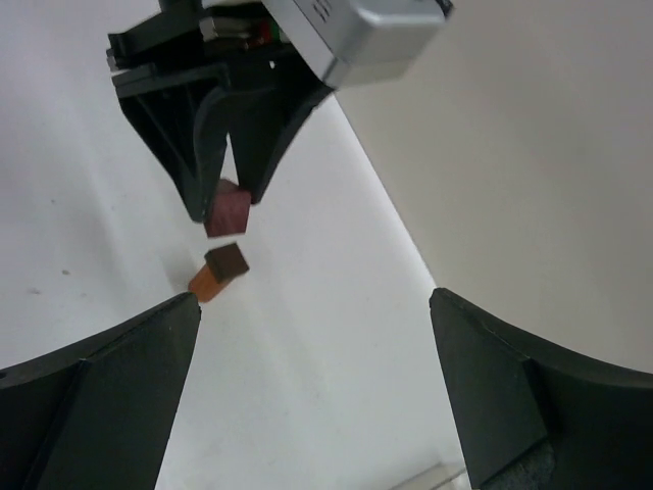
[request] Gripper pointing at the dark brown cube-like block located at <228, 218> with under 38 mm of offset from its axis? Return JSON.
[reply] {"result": false}
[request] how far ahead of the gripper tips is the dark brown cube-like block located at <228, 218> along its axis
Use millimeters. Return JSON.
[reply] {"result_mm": 93}
